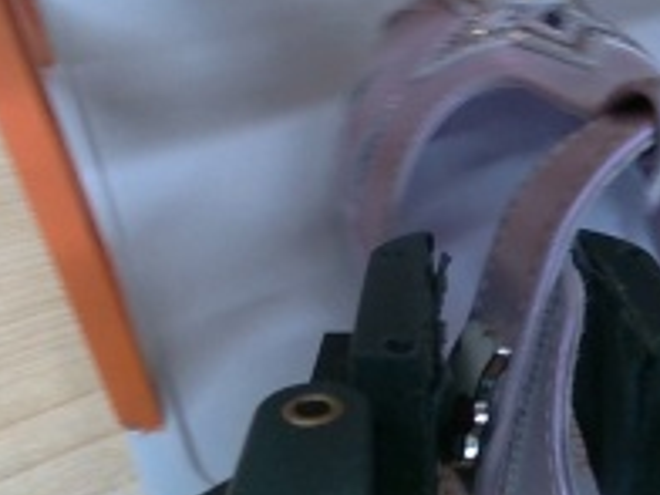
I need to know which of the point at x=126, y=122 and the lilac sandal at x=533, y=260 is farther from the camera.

the point at x=126, y=122

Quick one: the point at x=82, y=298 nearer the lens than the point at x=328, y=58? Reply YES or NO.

YES

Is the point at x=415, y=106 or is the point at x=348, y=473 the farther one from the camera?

the point at x=415, y=106

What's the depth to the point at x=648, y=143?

7.4 cm

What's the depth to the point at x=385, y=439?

7.5 cm

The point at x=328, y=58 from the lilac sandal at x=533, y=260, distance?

14.3 cm

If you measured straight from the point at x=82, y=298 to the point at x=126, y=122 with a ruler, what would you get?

7.4 cm

